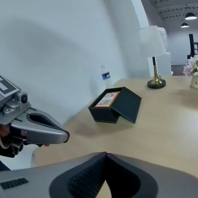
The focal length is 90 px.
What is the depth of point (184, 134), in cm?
24.5
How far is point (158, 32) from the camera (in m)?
0.385
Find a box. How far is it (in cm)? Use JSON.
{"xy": [119, 108], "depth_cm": 37.5}
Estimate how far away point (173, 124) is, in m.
0.295
